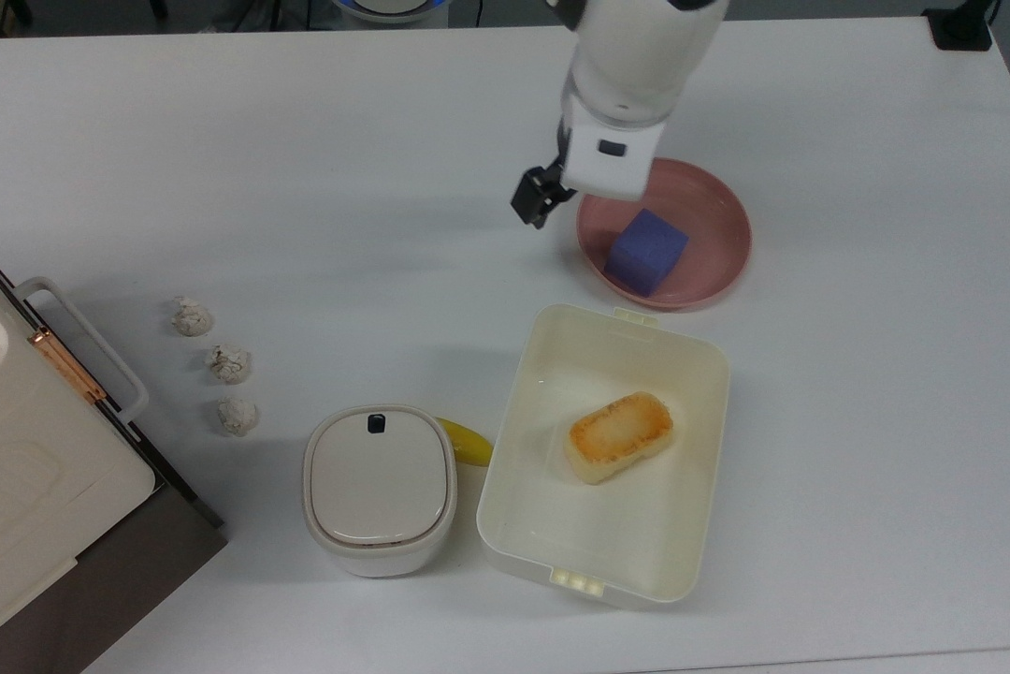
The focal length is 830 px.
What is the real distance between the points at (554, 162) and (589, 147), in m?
0.109
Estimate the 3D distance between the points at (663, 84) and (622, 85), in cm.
2.8
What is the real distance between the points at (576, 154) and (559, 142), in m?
0.089
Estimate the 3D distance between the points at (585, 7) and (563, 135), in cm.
13.9
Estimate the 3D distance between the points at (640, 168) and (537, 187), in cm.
12.1
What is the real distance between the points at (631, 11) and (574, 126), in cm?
11.9
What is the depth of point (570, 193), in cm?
76.7
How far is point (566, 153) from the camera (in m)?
0.644
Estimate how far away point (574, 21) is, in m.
0.601
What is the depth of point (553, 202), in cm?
77.8
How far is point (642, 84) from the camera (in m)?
0.580
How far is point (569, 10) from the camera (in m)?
0.595
